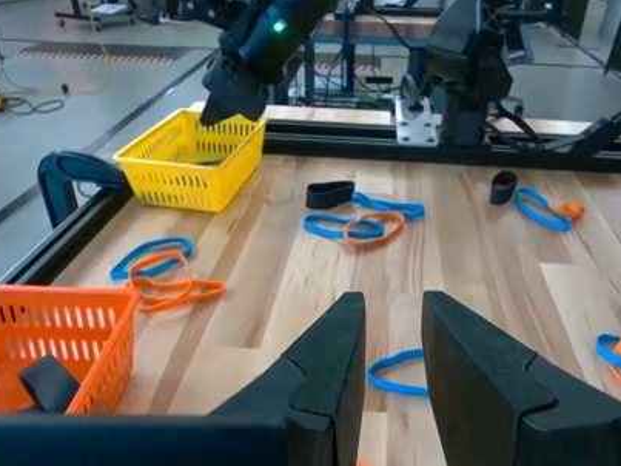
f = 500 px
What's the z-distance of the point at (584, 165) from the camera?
58.1 cm
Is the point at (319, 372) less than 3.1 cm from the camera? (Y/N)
N
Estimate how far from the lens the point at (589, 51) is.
423.9 cm
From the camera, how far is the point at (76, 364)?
33.5 cm
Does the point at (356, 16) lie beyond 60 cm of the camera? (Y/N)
Y
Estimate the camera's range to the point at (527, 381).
6.4 cm
